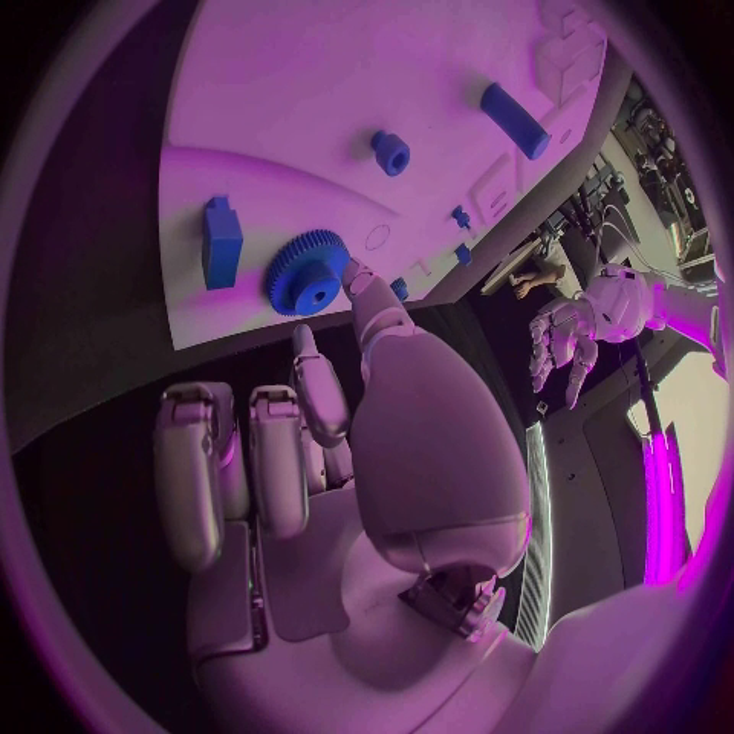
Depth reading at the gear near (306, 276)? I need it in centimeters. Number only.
12.1
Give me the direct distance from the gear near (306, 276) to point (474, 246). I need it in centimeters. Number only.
33.6
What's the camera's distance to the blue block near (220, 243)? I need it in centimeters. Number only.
6.1
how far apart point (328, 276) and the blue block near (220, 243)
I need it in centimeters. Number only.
7.2
